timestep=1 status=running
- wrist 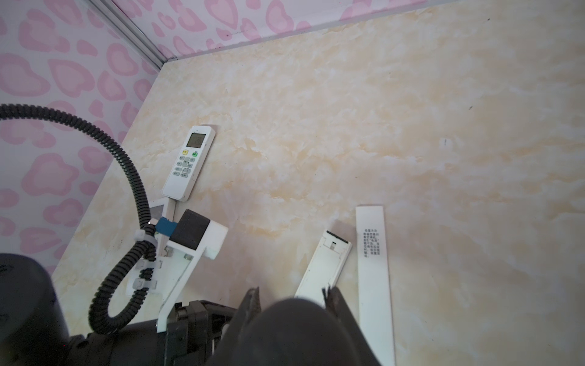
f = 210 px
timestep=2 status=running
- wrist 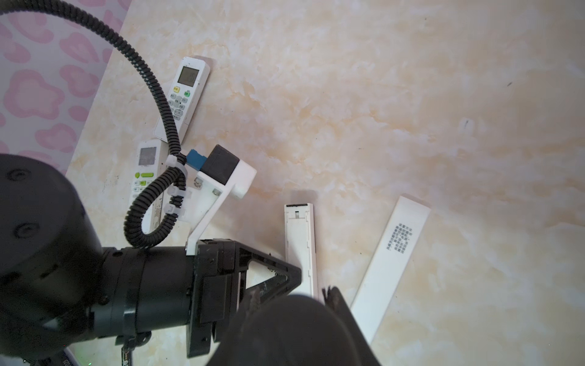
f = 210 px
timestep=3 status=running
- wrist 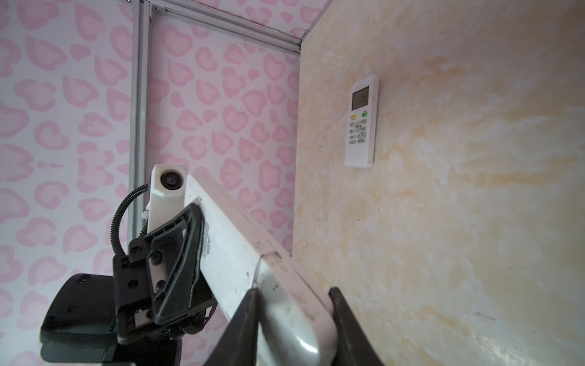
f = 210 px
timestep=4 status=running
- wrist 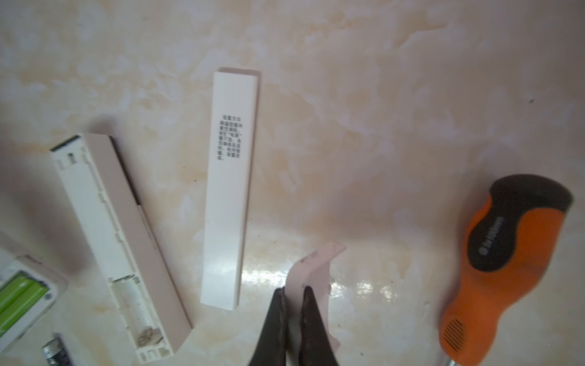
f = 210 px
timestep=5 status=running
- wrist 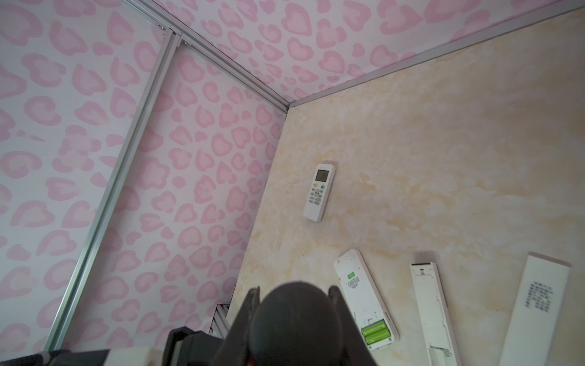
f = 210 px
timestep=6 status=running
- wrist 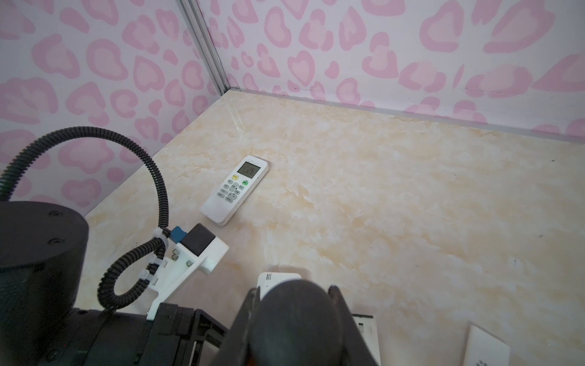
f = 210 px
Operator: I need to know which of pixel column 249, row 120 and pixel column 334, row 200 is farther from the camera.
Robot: pixel column 249, row 120
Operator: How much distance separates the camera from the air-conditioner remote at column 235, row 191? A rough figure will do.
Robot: 0.35 m
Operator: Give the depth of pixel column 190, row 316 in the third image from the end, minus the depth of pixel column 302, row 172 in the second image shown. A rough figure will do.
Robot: -0.09 m
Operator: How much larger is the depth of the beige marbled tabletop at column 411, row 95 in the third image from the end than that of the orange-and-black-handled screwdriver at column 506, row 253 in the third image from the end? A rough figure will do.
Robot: 0.02 m
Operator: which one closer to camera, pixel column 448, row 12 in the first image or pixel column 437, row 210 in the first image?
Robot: pixel column 437, row 210 in the first image
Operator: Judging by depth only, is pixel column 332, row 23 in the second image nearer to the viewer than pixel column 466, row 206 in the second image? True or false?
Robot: false
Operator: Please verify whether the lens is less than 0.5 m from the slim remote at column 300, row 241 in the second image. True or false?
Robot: true
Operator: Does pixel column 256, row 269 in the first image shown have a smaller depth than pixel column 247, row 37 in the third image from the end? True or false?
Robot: false
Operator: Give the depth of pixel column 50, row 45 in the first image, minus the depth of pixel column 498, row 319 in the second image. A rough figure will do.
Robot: 0.26 m
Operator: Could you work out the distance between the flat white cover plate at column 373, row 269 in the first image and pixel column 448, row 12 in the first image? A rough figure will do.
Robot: 0.34 m
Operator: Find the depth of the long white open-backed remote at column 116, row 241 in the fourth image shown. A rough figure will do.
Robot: 0.13 m
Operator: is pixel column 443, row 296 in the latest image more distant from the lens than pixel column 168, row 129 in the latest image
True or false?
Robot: false
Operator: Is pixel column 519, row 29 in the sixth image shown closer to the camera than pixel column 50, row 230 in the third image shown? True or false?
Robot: true
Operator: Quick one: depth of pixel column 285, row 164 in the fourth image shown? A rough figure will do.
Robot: 0.13 m
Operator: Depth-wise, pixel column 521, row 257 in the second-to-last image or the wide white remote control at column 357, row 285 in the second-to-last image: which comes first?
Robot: pixel column 521, row 257 in the second-to-last image
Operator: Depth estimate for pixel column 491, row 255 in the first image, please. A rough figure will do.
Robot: 0.18 m
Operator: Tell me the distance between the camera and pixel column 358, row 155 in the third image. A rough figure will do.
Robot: 0.33 m
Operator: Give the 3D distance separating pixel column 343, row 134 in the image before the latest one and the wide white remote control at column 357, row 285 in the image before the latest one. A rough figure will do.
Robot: 0.32 m
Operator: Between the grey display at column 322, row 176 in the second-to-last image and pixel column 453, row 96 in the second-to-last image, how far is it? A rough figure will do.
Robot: 0.27 m
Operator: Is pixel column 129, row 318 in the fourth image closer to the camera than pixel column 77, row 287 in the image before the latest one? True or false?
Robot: true
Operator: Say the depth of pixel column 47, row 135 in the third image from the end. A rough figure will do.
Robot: 0.16 m
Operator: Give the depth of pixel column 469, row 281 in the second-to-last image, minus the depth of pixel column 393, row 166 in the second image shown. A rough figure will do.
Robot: 0.04 m
